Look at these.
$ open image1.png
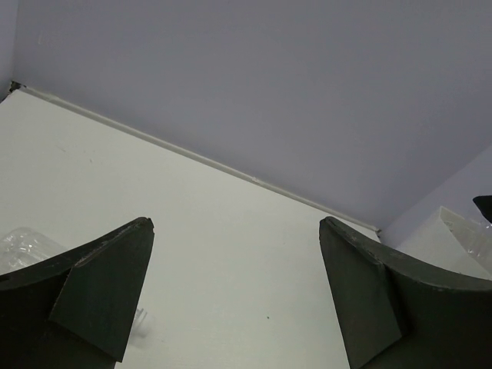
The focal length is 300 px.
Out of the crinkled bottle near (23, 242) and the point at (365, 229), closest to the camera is the crinkled bottle near (23, 242).
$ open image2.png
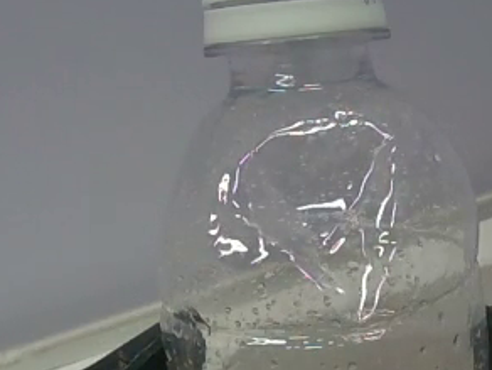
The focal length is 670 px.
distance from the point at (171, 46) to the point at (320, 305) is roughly 366 millimeters
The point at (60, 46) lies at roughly 443 millimeters from the camera.
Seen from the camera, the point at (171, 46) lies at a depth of 456 millimeters.
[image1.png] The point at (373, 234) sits 1070 millimeters from the camera.
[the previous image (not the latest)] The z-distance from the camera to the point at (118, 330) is 110 millimeters.
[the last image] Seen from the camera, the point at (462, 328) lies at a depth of 119 millimeters.
